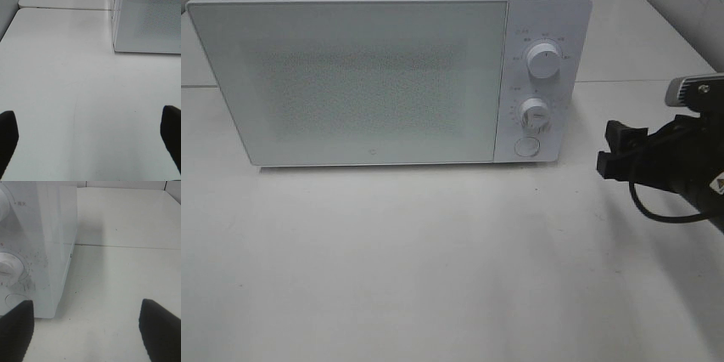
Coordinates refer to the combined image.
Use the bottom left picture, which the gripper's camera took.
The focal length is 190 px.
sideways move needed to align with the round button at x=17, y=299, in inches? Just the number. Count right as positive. -3.6
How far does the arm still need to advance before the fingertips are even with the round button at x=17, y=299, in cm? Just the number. 12.0
